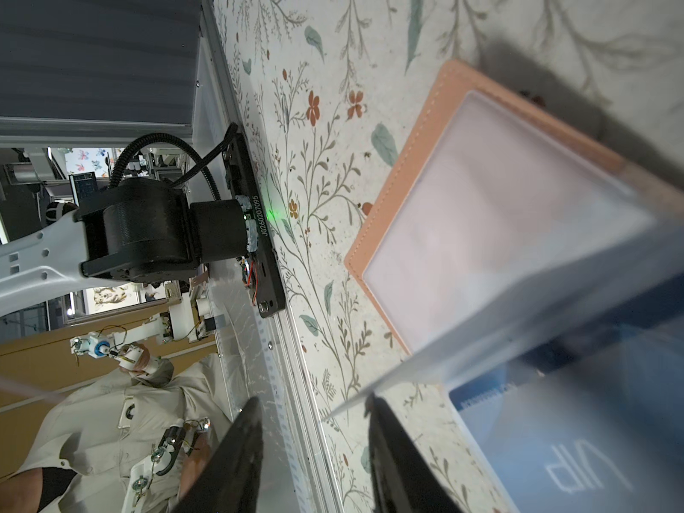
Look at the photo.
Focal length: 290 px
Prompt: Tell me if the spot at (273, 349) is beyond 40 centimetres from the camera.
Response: no

